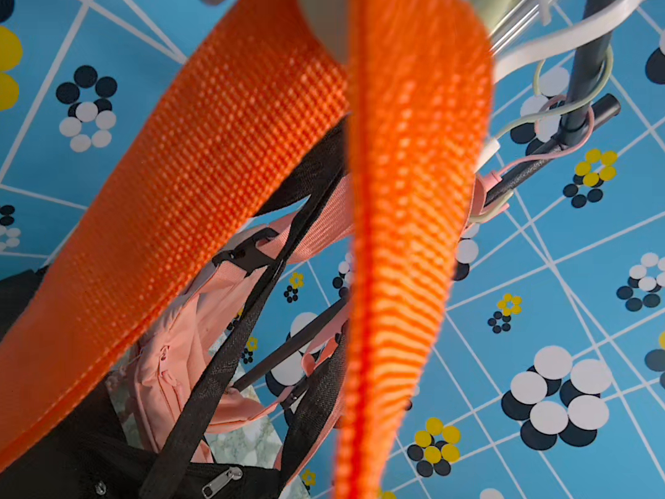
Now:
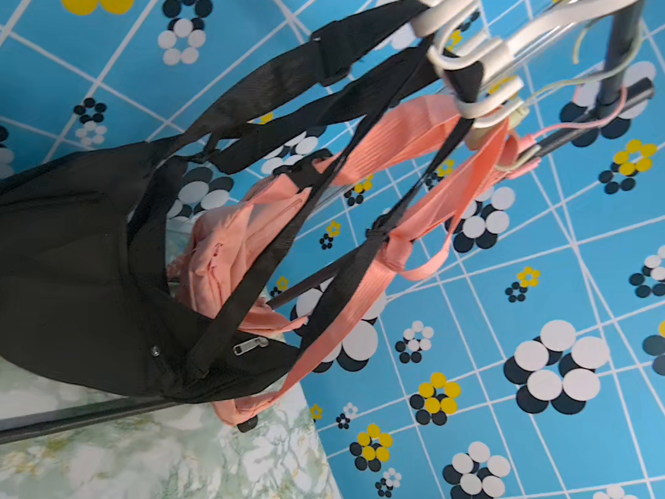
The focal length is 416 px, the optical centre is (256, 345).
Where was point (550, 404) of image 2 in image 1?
[559, 438]
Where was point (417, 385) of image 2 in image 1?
[412, 435]
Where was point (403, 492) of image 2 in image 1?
out of view
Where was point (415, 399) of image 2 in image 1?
[413, 450]
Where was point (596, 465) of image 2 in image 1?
[622, 498]
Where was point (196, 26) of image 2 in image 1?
[102, 107]
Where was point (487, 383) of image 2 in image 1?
[487, 423]
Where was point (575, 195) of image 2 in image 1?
[542, 213]
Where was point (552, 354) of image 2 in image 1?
[551, 383]
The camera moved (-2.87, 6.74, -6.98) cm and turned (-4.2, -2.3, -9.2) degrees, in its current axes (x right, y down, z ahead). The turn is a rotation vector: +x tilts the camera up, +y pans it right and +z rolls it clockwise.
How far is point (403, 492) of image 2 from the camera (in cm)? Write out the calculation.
Match in image 1: out of view, so can't triangulate
Depth ≈ 83.5 cm
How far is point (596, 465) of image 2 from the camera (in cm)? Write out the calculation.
Match in image 1: (622, 498)
Lens distortion: small, but non-square pixels can throw off triangulation
Depth ≈ 65.5 cm
